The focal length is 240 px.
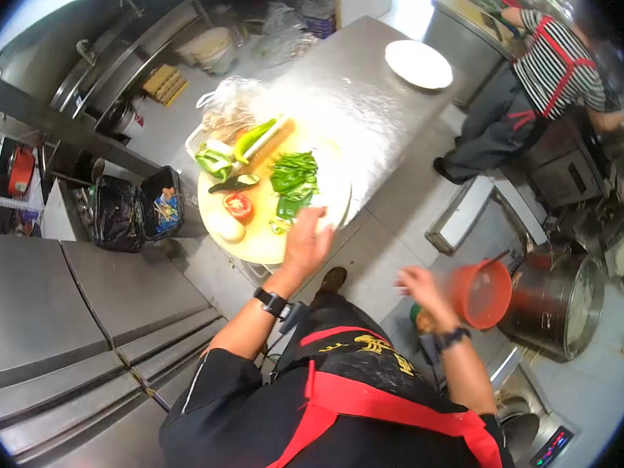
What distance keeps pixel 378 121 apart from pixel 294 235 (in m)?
0.457

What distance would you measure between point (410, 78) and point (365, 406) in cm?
83.1

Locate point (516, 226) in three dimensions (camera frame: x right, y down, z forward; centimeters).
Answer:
(151.5, -6.1, 129.4)

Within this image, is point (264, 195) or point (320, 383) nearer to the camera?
point (320, 383)

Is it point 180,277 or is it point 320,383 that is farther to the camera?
point 180,277

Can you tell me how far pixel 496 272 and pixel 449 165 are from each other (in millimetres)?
737

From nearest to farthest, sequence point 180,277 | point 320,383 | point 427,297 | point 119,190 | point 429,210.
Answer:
point 320,383 < point 427,297 < point 119,190 < point 180,277 < point 429,210

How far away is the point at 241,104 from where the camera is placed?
0.510 metres

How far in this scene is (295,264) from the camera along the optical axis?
0.416 m

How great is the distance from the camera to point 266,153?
2.034ft

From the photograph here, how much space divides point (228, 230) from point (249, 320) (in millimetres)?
284

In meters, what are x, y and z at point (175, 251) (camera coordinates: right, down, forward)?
(-0.906, 0.115, 1.407)

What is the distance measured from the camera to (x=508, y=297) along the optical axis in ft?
3.613

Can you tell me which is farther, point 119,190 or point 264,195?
point 119,190

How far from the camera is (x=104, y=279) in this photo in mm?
711

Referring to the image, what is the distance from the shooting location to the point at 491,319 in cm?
114.0

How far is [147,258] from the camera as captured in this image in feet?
3.522

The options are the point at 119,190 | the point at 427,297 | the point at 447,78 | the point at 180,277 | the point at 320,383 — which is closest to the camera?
the point at 320,383

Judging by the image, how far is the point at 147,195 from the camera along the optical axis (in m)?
1.169

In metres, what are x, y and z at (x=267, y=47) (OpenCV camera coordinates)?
(-0.366, -1.597, 1.566)

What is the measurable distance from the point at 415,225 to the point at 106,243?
175.7cm

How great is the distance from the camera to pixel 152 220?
1.149 metres

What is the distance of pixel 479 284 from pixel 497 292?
0.767 ft
